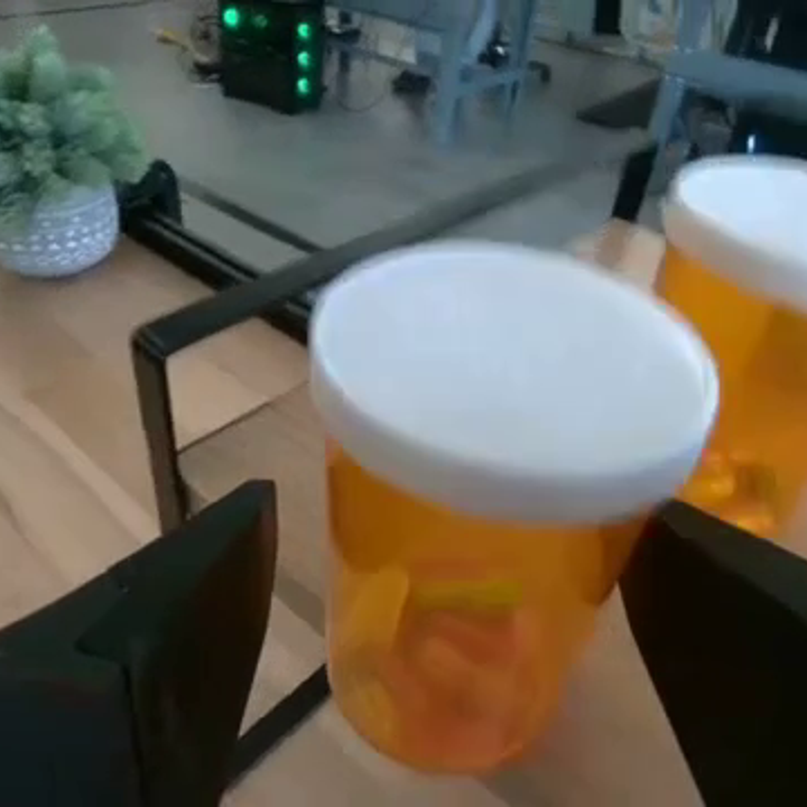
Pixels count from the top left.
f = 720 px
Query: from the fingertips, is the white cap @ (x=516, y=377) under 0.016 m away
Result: no
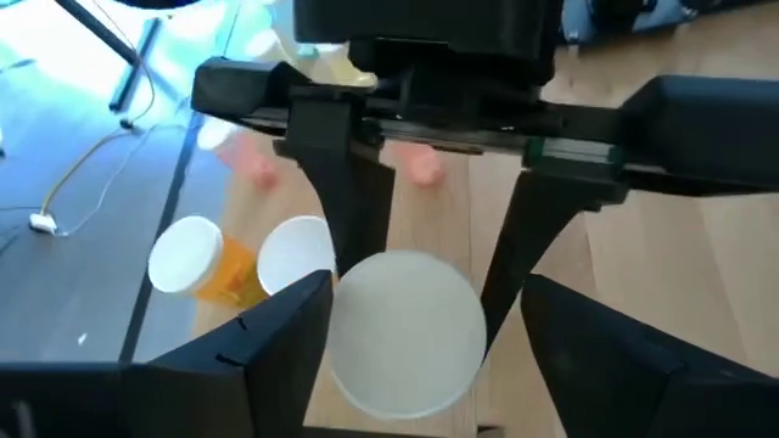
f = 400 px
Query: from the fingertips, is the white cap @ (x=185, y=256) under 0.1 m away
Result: no
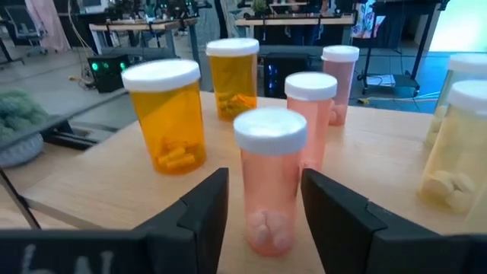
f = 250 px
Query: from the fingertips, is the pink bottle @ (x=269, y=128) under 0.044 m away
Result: yes
